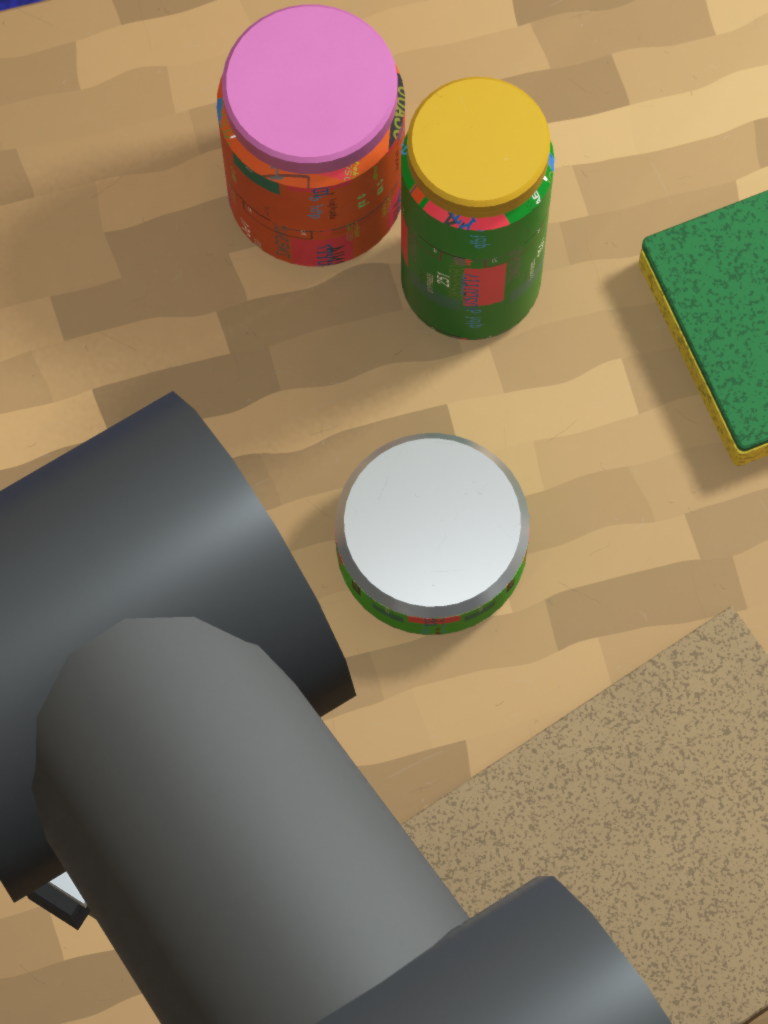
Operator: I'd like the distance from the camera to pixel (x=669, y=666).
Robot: 1.3 meters
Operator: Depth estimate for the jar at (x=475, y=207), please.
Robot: 1.2 meters
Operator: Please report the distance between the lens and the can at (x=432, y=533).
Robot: 1.3 meters
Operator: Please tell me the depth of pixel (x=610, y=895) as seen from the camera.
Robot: 1.3 meters
